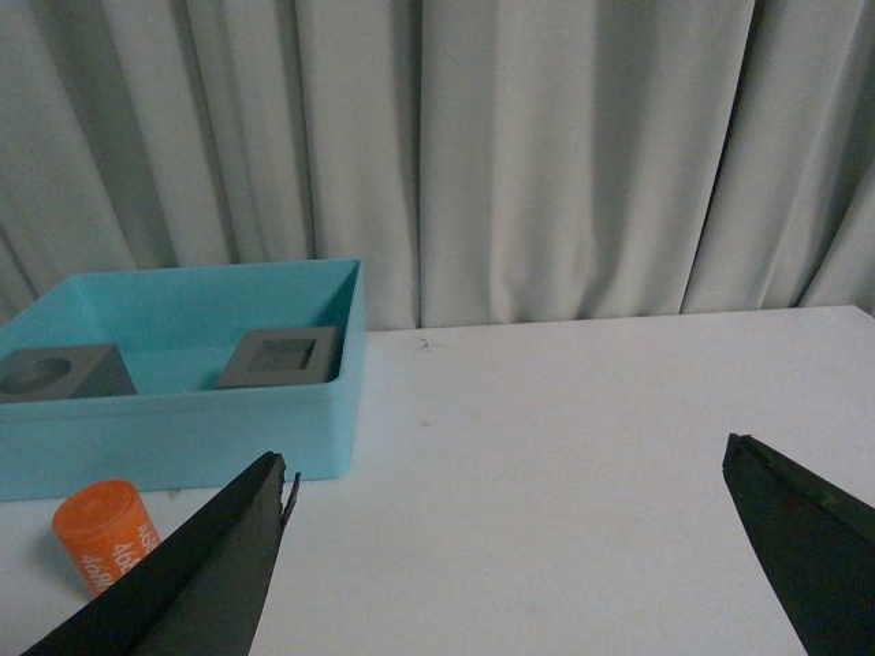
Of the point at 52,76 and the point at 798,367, the point at 52,76 is higher.
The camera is 13.3 in above the tabletop.
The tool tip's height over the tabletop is 10.5 in.
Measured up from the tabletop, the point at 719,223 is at 4.9 in.
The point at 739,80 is 10.6 in above the tabletop.
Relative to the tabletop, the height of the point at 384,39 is 12.4 in.
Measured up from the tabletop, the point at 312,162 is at 8.2 in.
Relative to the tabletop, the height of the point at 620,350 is 0.0 in.
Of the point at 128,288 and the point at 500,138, the point at 500,138 is higher.
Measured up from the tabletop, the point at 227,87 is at 11.0 in.
